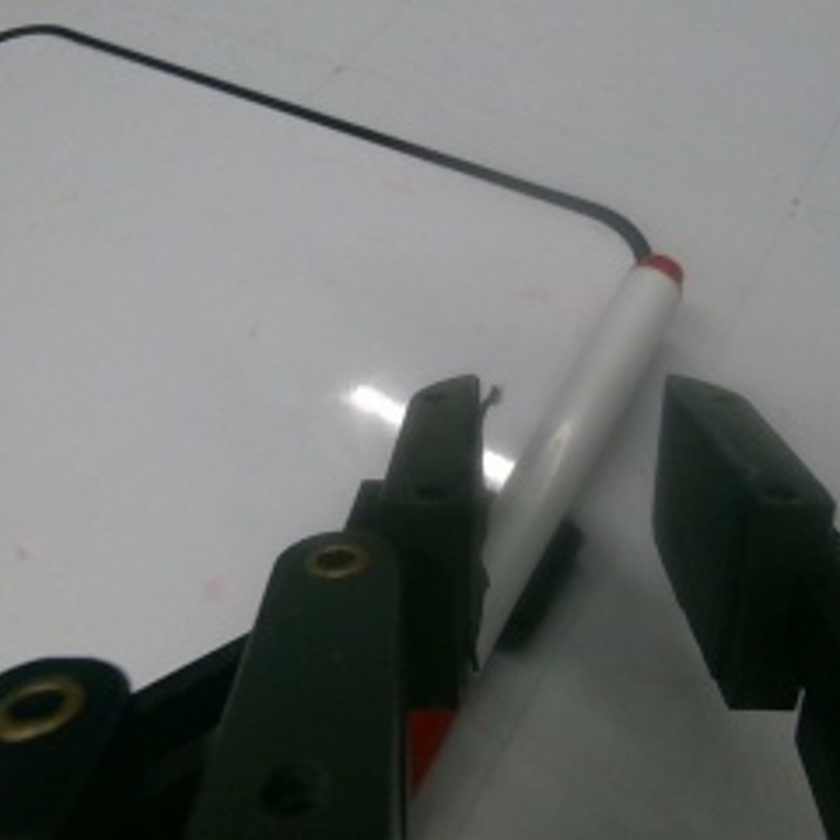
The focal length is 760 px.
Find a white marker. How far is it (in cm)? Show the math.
Location: (551, 474)
Opposite edges: (534, 438), (589, 468)
Size in the image = √((589 − 534)² + (468 − 438)²) = 63 px
Actual size ≈ 1.0 cm
Depth = focal length × actual size ÷ size in the image = 760 × 1.0 ÷ 63 = 12.1 cm
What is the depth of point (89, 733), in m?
0.055
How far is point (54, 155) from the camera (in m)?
0.181
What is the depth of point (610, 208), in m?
0.161
